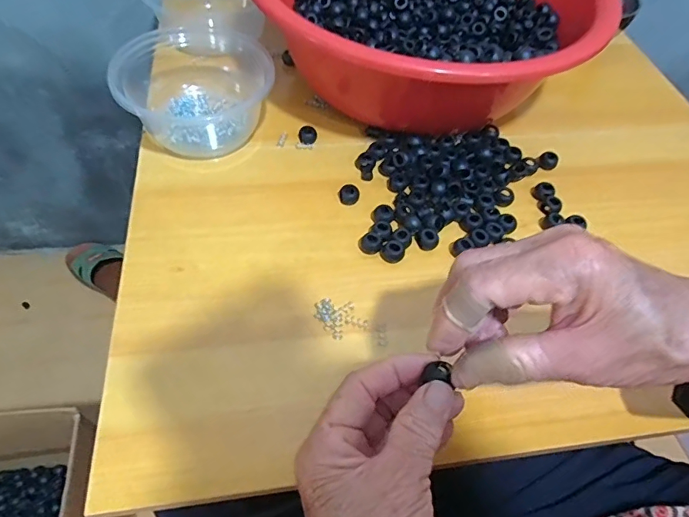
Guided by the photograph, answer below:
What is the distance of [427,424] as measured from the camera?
8.92 inches

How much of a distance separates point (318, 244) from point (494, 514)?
25.1cm

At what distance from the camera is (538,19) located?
49.6 cm

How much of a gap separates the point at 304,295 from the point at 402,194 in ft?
0.449

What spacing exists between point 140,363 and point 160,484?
78 mm

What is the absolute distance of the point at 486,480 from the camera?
372 millimetres

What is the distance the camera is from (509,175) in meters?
0.430

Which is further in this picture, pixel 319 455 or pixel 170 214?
pixel 170 214

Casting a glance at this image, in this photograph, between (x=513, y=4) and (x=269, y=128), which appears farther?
(x=513, y=4)

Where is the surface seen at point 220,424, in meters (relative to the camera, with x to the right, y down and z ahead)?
(-0.078, 0.104, 0.295)

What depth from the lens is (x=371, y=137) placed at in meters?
0.458

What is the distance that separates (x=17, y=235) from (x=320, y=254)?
2.608ft

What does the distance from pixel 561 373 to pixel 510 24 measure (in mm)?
433

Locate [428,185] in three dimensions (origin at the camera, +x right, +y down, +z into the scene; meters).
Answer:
(0.074, -0.064, 0.414)

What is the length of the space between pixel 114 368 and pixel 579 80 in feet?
2.016

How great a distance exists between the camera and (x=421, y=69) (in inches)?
13.70

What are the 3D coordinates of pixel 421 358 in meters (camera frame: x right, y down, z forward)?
(0.041, 0.054, 0.251)

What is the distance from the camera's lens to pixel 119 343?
0.321m

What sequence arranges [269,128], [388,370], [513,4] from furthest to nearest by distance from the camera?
[513,4] > [269,128] > [388,370]

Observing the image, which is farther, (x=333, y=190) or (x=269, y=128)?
(x=269, y=128)

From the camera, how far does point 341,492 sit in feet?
0.672

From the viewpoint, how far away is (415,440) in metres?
0.219

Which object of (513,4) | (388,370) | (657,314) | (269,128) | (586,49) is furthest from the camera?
(513,4)
